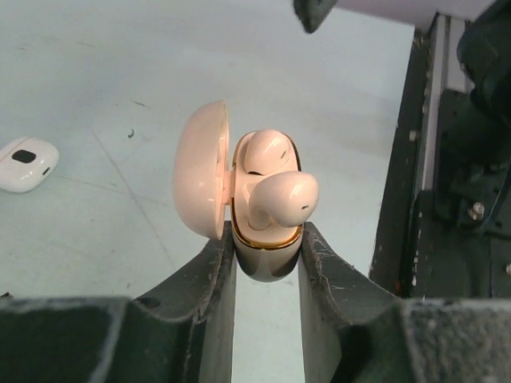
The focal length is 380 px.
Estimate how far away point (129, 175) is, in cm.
34.5
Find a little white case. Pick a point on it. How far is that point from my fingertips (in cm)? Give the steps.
Where the fingertips would meet: pixel (271, 228), depth ≈ 14.9 cm
Little white case: pixel (22, 164), depth ≈ 31.4 cm
Forward = object depth - fingertip depth = 31.4 - 14.9 = 16.5 cm
Right of the fingertips ≈ -20.9 cm
Down from the fingertips ≈ -3.3 cm
Total distance = √(forward² + right² + down²) = √(16.5² + (-20.9)² + (-3.3)²) = 26.8 cm
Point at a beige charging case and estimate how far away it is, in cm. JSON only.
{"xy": [201, 178], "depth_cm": 10.5}
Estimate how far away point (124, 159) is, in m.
0.357
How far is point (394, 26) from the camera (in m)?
0.569
